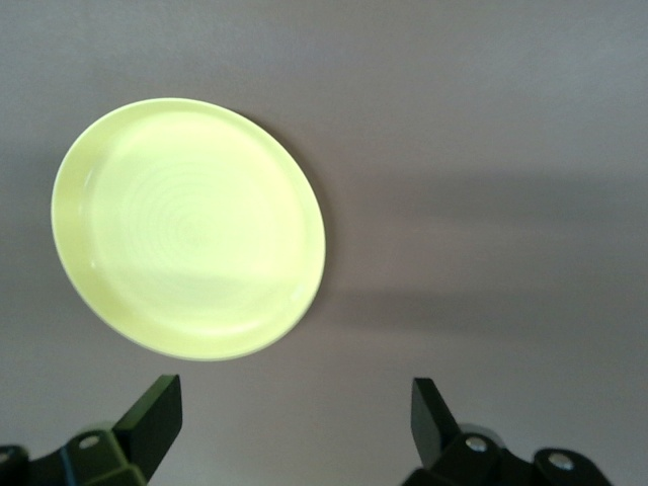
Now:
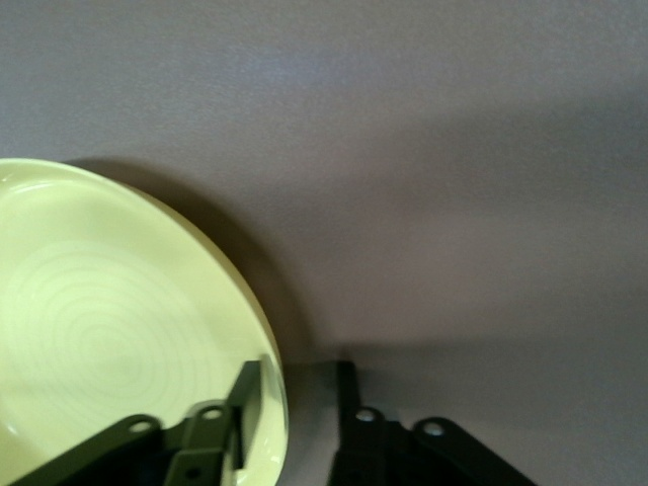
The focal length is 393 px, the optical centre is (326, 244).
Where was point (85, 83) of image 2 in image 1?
[237, 63]
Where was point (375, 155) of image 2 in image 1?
[395, 145]
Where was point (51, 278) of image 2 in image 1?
[171, 177]
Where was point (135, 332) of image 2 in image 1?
[222, 221]
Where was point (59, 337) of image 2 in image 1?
[161, 217]
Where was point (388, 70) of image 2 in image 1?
[412, 105]
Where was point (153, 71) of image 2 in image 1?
[284, 69]
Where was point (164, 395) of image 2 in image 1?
[228, 265]
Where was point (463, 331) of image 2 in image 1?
[416, 246]
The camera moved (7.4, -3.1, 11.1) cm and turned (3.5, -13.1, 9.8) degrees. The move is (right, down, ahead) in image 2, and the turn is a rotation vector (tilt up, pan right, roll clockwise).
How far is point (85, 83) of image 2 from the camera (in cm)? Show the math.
Match in image 1: (237, 63)
Lens distortion: small
With the camera's turn undone = (237, 63) rotated by (-3.5, 13.1, -9.8) degrees = (303, 106)
Disparity in x = 303 − 85 = 218 px
Pixels from centre = 303 − 326 = -23 px
Depth = (focal length × move right − pixels from centre × move ahead) ÷ disparity = (393 × 7.4 − (-23) × 11.1) ÷ 218 = (2908.2 − (-255.3)) ÷ 218 = 3163.5 ÷ 218 = 14.5 cm
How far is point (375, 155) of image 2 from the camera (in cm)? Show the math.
Match in image 1: (395, 145)
Lens distortion: small
With the camera's turn undone = (395, 145) rotated by (-3.5, 13.1, -9.8) degrees = (474, 146)
Disparity in x = 474 − 375 = 99 px
Pixels from centre = 474 − 326 = 148 px
Depth = (focal length × move right − pixels from centre × move ahead) ÷ disparity = (393 × 7.4 − 148 × 11.1) ÷ 99 = (2908.2 − 1642.8) ÷ 99 = 1265.4 ÷ 99 = 12.8 cm
